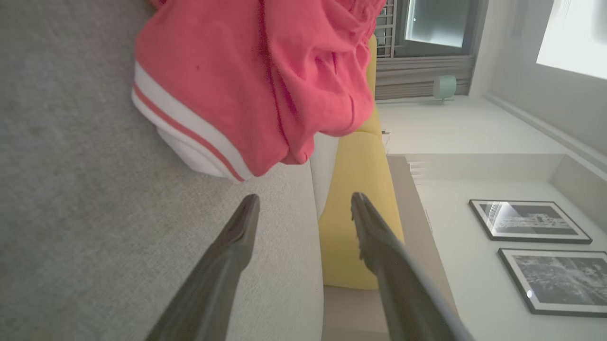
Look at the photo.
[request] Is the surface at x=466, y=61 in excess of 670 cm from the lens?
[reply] no
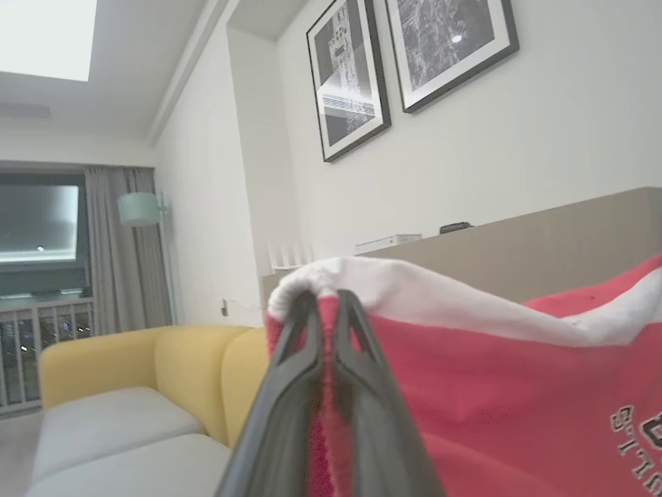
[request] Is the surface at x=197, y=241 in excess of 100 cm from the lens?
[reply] yes
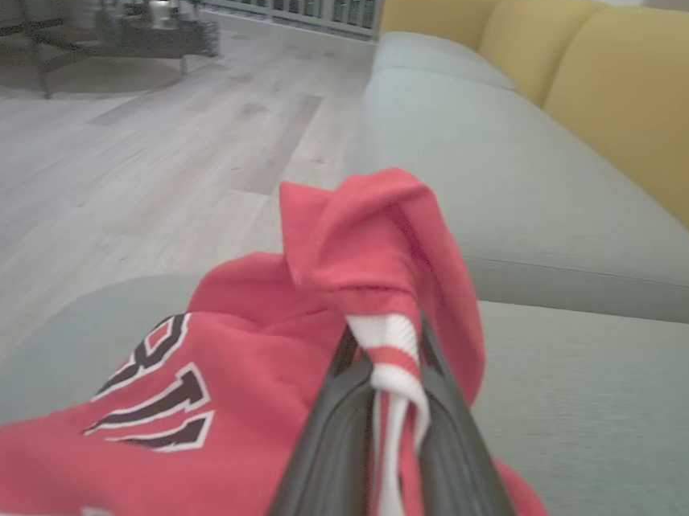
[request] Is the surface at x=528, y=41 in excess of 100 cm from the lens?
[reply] yes
